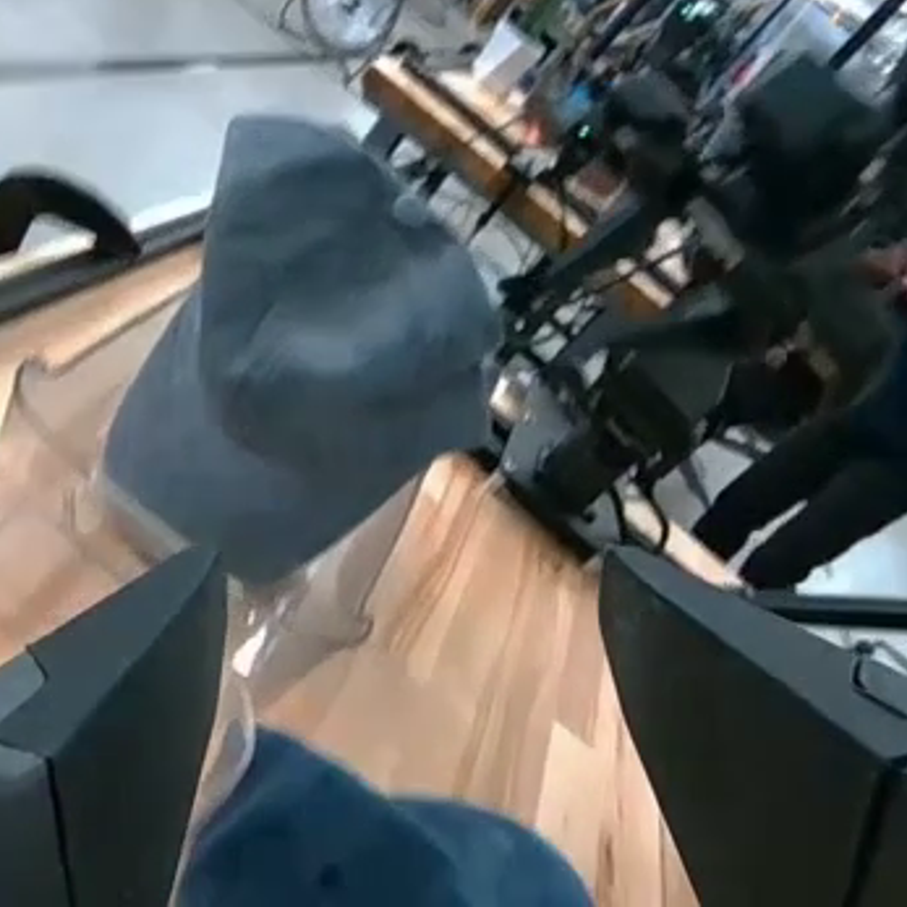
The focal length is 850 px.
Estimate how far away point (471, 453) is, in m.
0.719
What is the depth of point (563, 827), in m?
0.474
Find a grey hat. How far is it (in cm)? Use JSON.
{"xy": [309, 385], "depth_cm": 38.4}
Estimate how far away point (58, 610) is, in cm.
37.9
